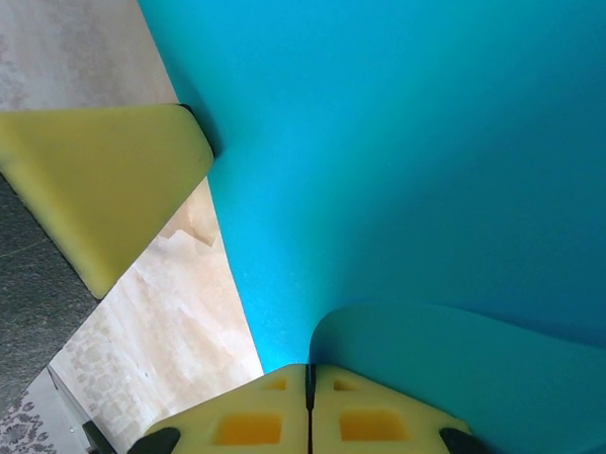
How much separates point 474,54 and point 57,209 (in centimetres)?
6.5

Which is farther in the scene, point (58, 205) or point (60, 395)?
point (60, 395)

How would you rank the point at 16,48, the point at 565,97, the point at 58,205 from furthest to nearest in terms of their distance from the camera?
the point at 16,48 > the point at 58,205 > the point at 565,97

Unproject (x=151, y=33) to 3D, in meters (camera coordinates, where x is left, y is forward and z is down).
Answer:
(0.037, 0.097, -0.047)

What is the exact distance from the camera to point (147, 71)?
105mm

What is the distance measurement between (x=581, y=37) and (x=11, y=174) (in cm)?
7.6

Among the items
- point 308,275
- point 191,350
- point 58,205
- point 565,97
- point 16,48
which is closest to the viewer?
point 565,97

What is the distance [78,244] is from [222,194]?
39mm

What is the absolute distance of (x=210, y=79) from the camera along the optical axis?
0.086 meters

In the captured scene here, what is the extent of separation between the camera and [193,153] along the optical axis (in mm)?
87

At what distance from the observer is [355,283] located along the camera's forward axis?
7.4 centimetres

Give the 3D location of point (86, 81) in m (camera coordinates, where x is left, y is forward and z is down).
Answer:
(0.073, 0.135, -0.049)

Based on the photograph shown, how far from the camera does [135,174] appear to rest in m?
0.075

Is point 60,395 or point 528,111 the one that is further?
point 60,395

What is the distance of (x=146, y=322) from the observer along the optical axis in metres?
0.178

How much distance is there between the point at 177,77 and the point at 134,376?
196 millimetres

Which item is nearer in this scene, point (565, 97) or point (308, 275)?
point (565, 97)

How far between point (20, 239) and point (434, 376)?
71 millimetres

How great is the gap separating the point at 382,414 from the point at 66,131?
0.237 ft

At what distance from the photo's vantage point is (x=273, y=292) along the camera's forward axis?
0.319 ft

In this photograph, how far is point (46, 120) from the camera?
63 mm

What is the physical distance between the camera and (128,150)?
7.4 centimetres

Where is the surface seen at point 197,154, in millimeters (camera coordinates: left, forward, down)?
(23, 89, -16)
